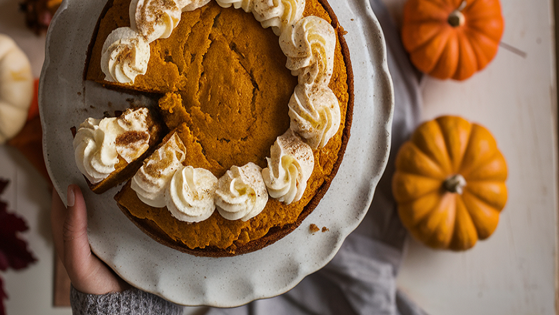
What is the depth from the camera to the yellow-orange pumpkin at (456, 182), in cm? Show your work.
Opposite edges: (450, 115), (451, 250)
Actual size across the view ≈ 12.4 cm
Apparent size = √((451 − 450)² + (250 − 115)²) = 135 px
Focal length ≈ 1050 px
Distance from the camera = focal length × actual size ÷ apparent size = 1050 × 12.4 ÷ 135 = 96.4 cm
